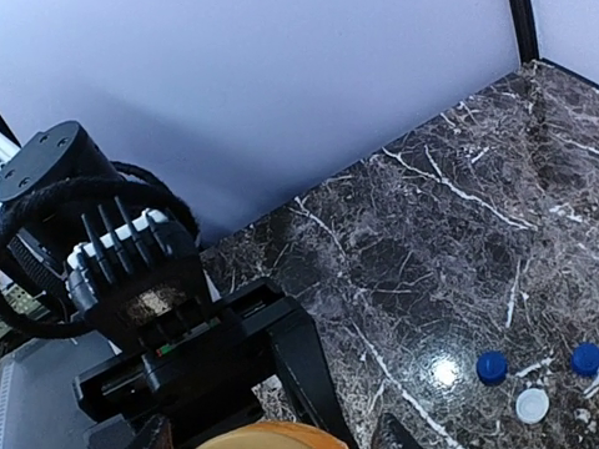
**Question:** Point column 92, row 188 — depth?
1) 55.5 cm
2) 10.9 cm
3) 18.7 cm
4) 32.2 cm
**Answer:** 2)

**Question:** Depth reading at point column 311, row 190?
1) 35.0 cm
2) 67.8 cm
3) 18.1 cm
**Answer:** 2)

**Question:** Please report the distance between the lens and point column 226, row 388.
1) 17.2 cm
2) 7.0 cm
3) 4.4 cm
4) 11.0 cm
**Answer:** 1)

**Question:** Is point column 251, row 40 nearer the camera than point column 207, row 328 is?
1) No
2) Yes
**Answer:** 1)

